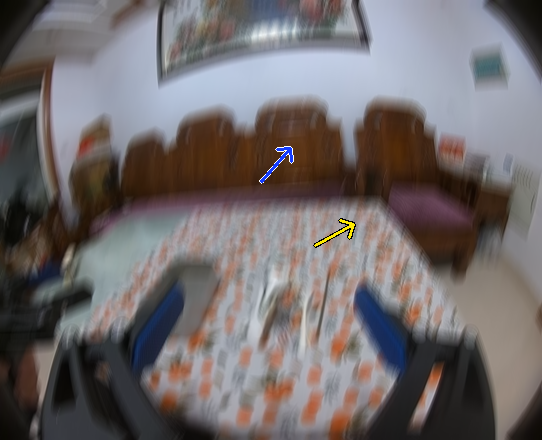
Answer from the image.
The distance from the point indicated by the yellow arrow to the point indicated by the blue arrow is 956 mm.
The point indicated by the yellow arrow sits 667 mm from the camera.
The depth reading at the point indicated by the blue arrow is 1427 mm.
